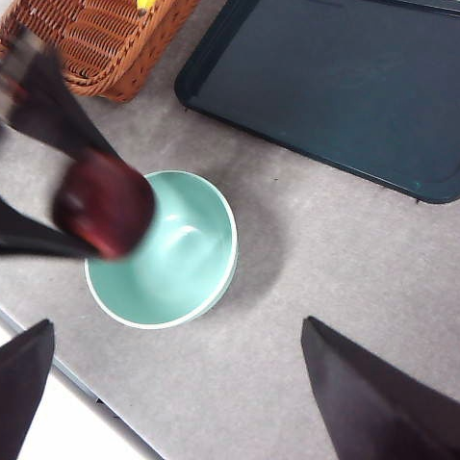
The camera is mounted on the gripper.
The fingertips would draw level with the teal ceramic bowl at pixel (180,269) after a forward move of 0.221 m.
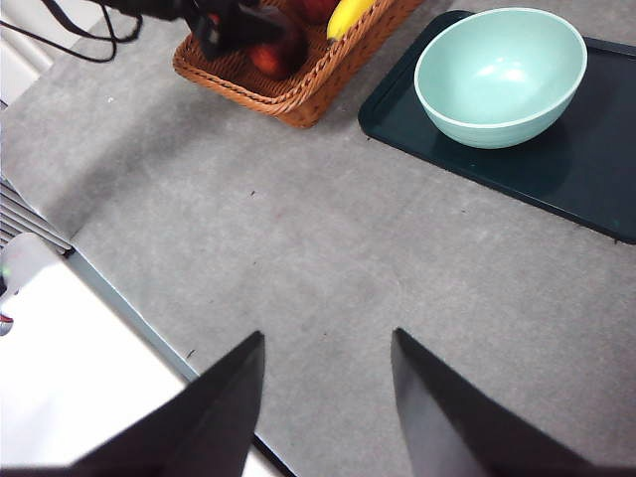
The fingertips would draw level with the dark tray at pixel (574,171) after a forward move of 0.225 m.
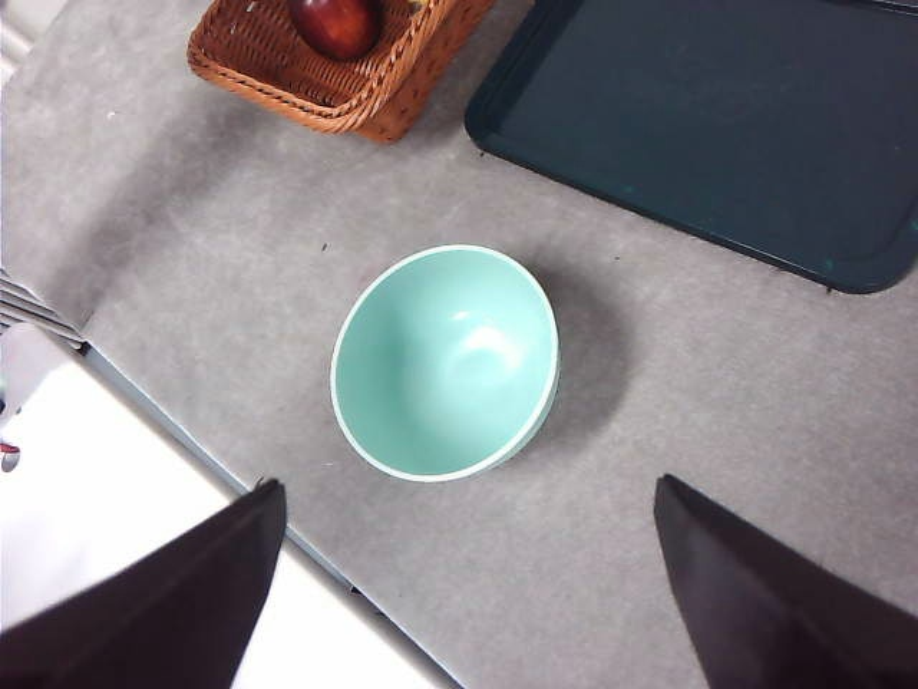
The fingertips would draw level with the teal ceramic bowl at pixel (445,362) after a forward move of 0.239 m.
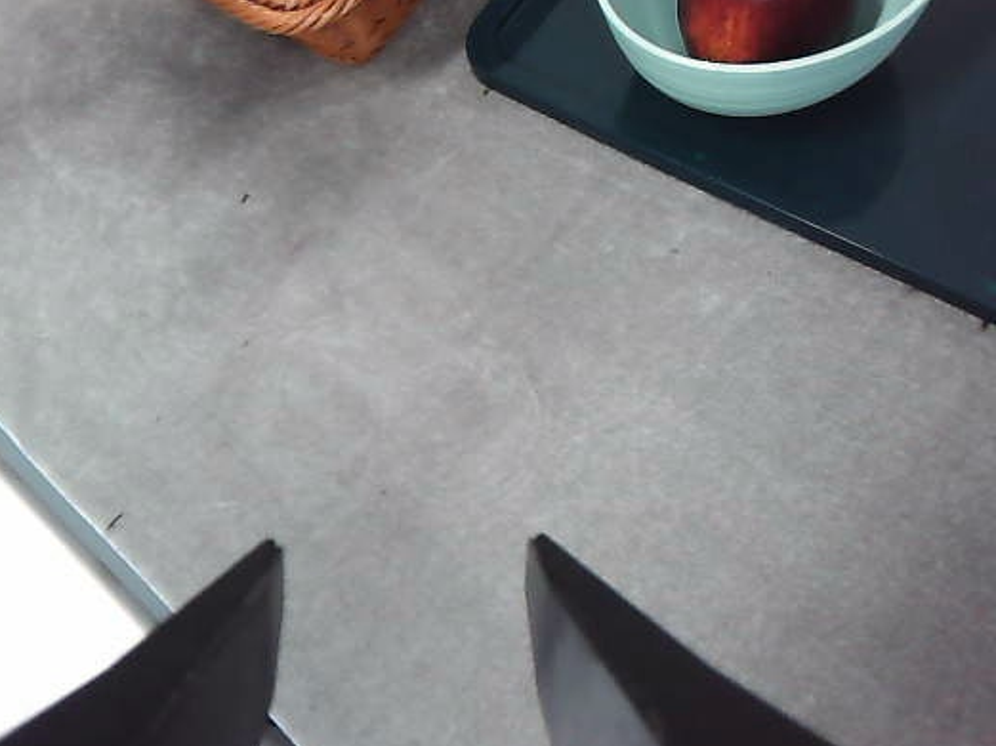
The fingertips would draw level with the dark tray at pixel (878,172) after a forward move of 0.212 m.
